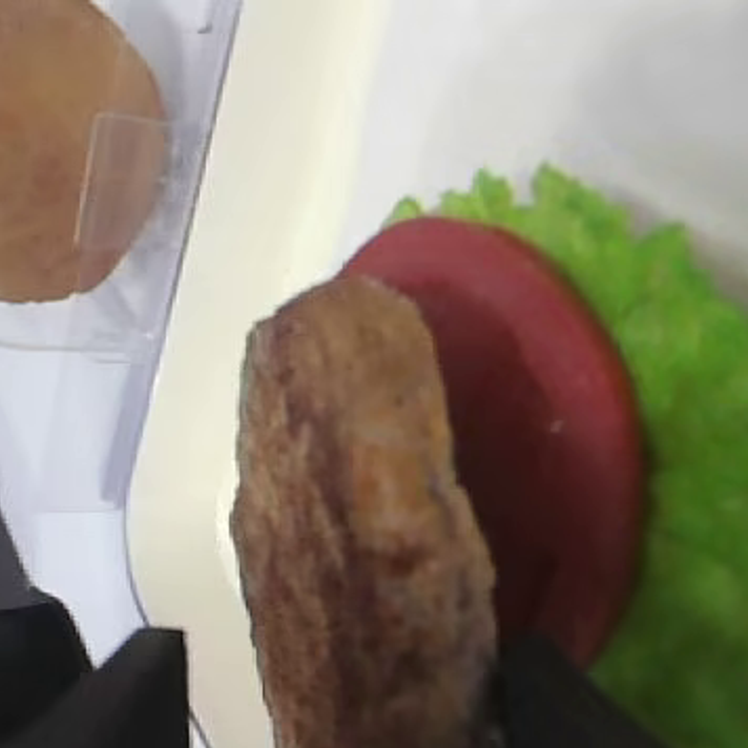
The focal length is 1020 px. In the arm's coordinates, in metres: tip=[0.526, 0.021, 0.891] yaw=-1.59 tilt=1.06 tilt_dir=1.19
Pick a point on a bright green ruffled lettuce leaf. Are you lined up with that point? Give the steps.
Bright green ruffled lettuce leaf: pixel (707, 652)
Going straight down, the gripper lands at: (624, 640)
Error right in the image ≈ 0.012 m
Error up in the image ≈ 0.001 m
Image right, in the arm's axes = (cos(yaw), sin(yaw)) = (cos(-1.59), sin(-1.59)) = (-0.019, -1.000)
Image up, in the arm's axes = (-sin(yaw), cos(yaw)) = (1.000, -0.019)
Move = error right × image right + error up × image up = 0.012 × (-0.019, -1.000) + 0.001 × (1.000, -0.019) = (0.001, -0.012) m
Goal = tip + move = (0.526, 0.021) + (0.001, -0.012) = (0.527, 0.009) m
Length of the move = √(0.001² + (-0.012)²) = 0.012 m
Lined up (within 0.02 m)? 0.012 < 0.02, so yes
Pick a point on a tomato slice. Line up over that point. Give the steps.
Tomato slice: pixel (543, 408)
Going straight down, the gripper lands at: (624, 640)
Error right in the image ≈ -0.010 m
Error up in the image ≈ 0.033 m
Image right, in the arm's axes = (cos(yaw), sin(yaw)) = (cos(-1.59), sin(-1.59)) = (-0.019, -1.000)
Image up, in the arm's axes = (-sin(yaw), cos(yaw)) = (1.000, -0.019)
Move = error right × image right + error up × image up = -0.010 × (-0.019, -1.000) + 0.033 × (1.000, -0.019) = (0.033, 0.009) m
Goal = tip + move = (0.526, 0.021) + (0.033, 0.009) = (0.559, 0.030) m
Length of the move = √(0.033² + 0.009²) = 0.034 m
Lined up before the move (within 0.02 m)? 0.034 ≥ 0.02, so no
